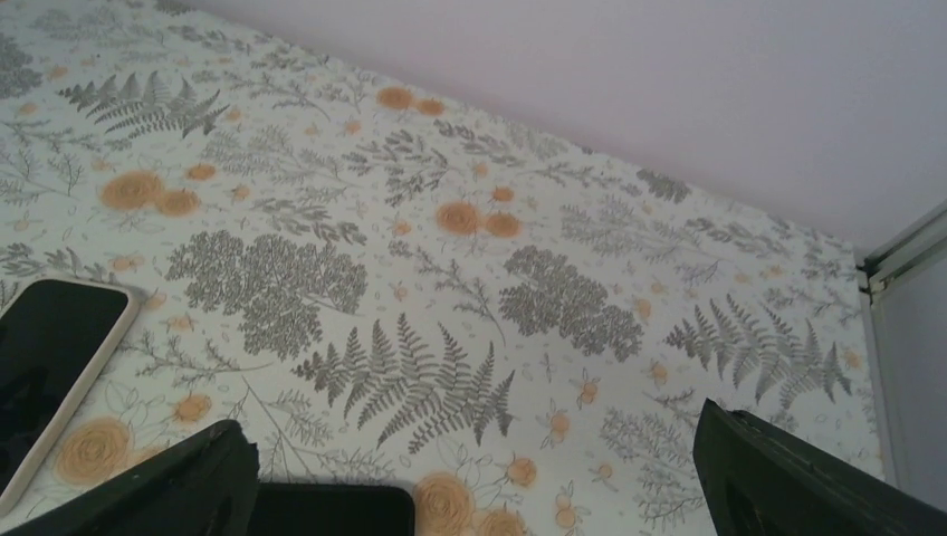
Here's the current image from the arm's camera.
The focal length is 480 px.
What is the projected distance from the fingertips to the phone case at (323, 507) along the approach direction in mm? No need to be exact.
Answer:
123 mm
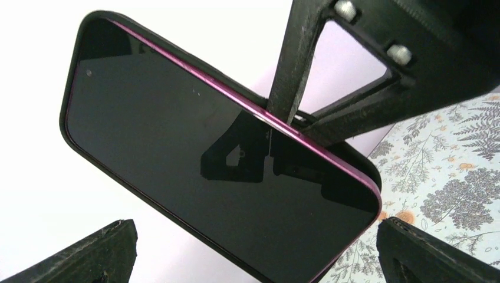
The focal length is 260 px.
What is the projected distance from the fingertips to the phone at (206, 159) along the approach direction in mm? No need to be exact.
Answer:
26 mm
